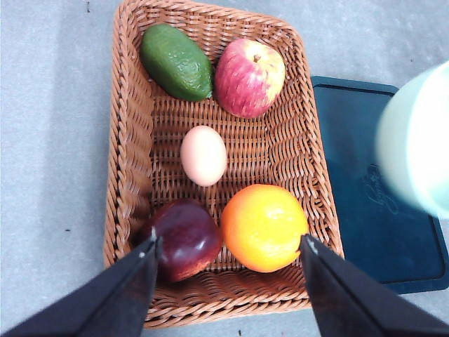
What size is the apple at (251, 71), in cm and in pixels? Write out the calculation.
Real size: about 7.5 cm
Edges: (231, 113), (265, 45)
Size in pixels = sqrt((265 - 231)^2 + (113 - 45)^2) = 76 px
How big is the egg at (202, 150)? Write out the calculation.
Real size: about 5.9 cm
Edges: (200, 125), (206, 186)
Size in pixels = sqrt((206 - 200)^2 + (186 - 125)^2) = 61 px
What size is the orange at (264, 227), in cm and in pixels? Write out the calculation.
Real size: about 7.5 cm
Edges: (233, 196), (295, 258)
Size in pixels = sqrt((295 - 233)^2 + (258 - 196)^2) = 88 px
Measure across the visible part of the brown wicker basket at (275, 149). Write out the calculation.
Real size: about 19.7 cm
Edges: (110, 133), (317, 123)
Size in pixels = sqrt((317 - 110)^2 + (133 - 123)^2) = 207 px
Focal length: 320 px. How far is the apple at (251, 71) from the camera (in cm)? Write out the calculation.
Depth = focal length * real size / size in pixels = 320 * 7.5 / 76 = 31.6 cm
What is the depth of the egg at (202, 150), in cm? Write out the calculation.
Depth = focal length * real size / size in pixels = 320 * 5.9 / 61 = 31.0 cm
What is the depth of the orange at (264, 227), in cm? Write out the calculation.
Depth = focal length * real size / size in pixels = 320 * 7.5 / 88 = 27.3 cm
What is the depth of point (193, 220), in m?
0.248
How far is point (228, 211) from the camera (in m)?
0.279
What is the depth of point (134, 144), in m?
0.277
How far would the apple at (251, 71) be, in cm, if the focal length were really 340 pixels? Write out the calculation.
Depth = focal length * real size / size in pixels = 340 * 7.5 / 76 = 33.6 cm
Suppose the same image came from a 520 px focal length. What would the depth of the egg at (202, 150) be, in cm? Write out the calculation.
Depth = focal length * real size / size in pixels = 520 * 5.9 / 61 = 50.3 cm
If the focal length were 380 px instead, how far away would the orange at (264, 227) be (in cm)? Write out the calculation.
Depth = focal length * real size / size in pixels = 380 * 7.5 / 88 = 32.4 cm
